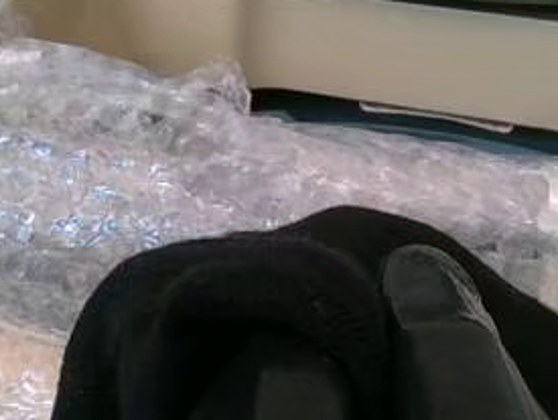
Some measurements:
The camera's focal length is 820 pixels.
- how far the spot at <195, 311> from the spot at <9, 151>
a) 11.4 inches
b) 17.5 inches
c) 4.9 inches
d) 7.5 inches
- d
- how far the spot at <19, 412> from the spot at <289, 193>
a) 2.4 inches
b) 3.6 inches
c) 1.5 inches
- b
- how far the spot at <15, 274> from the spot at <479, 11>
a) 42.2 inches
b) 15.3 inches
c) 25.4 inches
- b
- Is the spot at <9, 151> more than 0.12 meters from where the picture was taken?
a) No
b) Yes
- b
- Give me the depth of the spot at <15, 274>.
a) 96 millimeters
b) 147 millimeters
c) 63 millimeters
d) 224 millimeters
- d
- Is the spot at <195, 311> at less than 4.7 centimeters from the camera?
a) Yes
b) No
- b
